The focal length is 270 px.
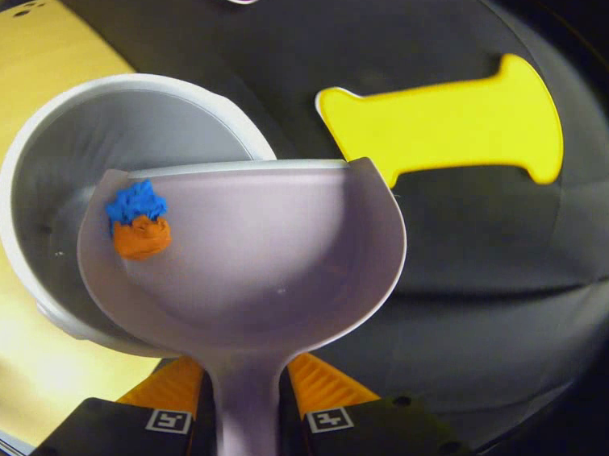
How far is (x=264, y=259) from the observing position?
0.530 feet

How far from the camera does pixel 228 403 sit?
0.258 feet

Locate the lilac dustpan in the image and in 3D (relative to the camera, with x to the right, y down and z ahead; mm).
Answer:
[260, 259], at (-27, 22, 161)

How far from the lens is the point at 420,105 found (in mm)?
247

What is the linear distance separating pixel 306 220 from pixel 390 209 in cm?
5.6

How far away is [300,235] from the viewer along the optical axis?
170 mm

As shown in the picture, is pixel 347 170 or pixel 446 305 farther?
pixel 446 305

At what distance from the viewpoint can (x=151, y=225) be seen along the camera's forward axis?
0.462 ft

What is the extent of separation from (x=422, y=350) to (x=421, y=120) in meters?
0.472

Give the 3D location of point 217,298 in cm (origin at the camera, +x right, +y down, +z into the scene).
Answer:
(-5.2, 5.0, 14.6)

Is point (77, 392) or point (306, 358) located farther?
point (77, 392)

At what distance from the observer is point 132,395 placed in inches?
2.44

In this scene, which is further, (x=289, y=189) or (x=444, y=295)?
(x=444, y=295)

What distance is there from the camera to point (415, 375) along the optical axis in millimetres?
425

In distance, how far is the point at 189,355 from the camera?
0.324ft

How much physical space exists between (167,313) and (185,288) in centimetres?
2.2

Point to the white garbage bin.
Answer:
[91, 138]

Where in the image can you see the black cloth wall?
[454,275]

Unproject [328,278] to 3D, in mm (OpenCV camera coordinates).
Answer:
(16, 36, 163)

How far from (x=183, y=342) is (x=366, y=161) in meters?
0.178
